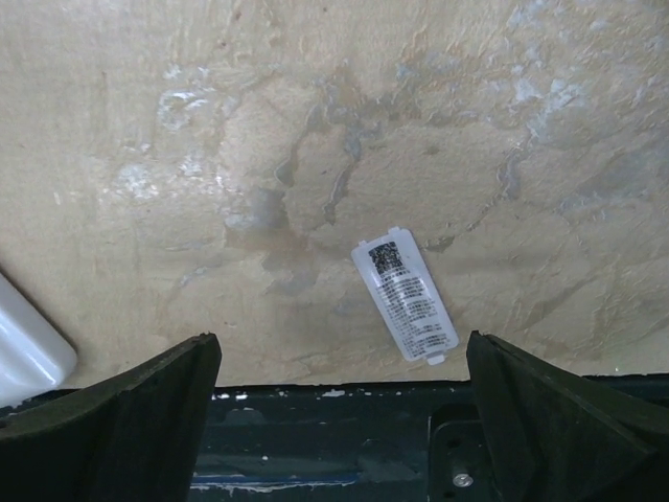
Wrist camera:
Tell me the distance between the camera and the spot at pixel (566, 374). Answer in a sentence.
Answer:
In this image, the depth of the spot at pixel (566, 374) is roughly 3.9 inches.
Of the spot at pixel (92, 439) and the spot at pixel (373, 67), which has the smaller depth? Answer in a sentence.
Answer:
The spot at pixel (92, 439) and the spot at pixel (373, 67) differ in depth, and the closer of them is the spot at pixel (92, 439).
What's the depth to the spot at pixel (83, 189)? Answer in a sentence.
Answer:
The distance from the camera to the spot at pixel (83, 189) is 6.5 inches.
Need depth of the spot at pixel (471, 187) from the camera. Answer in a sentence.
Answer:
The range from the camera to the spot at pixel (471, 187) is 6.2 inches.
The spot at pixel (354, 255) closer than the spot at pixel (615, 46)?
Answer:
no
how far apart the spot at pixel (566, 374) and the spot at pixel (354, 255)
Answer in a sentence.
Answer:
The estimated distance from the spot at pixel (354, 255) to the spot at pixel (566, 374) is 3.5 inches.
